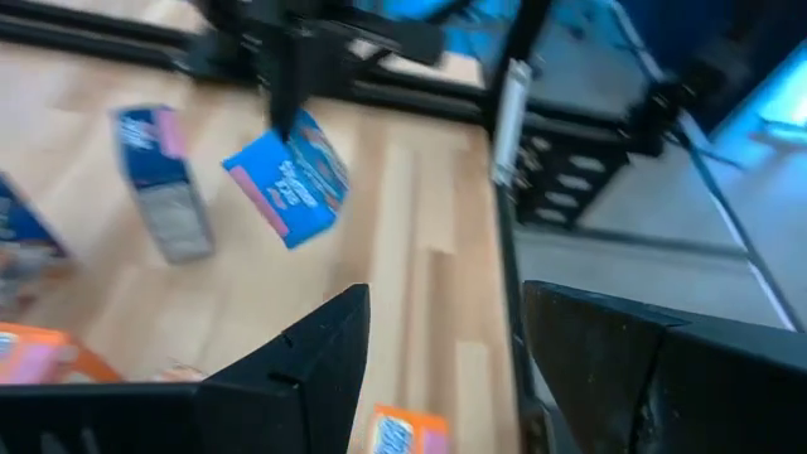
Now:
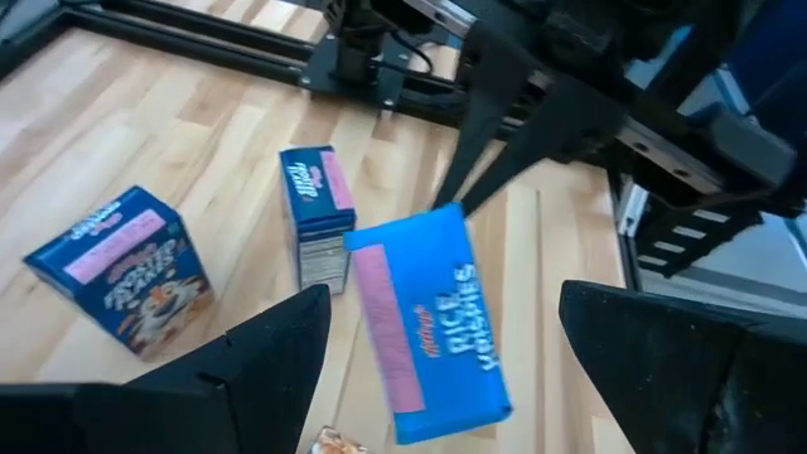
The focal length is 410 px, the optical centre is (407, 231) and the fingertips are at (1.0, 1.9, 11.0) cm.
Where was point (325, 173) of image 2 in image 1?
[162, 128]
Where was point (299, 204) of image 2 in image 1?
[134, 157]
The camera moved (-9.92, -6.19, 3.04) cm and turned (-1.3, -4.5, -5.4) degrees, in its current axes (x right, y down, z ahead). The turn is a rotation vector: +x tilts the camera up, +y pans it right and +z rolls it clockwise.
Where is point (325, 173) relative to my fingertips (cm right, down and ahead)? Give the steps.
Match in image 1: (162, 128)
Lens distortion: small
With the camera's turn undone = (162, 128) rotated by (1.3, 4.5, 5.4) degrees = (213, 102)
Disparity in x = 213 - 325 = -112 px
Pixels from centre = 213 - 407 = -194 px
Depth = (focal length * move right - pixels from centre * move ahead) / disparity = (410 * (-9.92) - (-194) * 3.04) / (-112) = (-4067.2 - (-589.76)) / (-112) = -3477.44 / (-112) = 31.0 cm
Right of the camera = (x - centre x) * depth / focal length = (325 - 407) * 31.0 / 410 = -6.2 cm
Down from the camera = (y - centre y) * depth / focal length = (173 - 231) * 31.0 / 410 = -4.4 cm
From the fingertips = (right, down, depth) - fingertips = (-6.2, -4.4, 31.0) - (1.0, 1.9, 11.0) = (-7.2, -6.3, 20.0) cm
Between the fingers? no
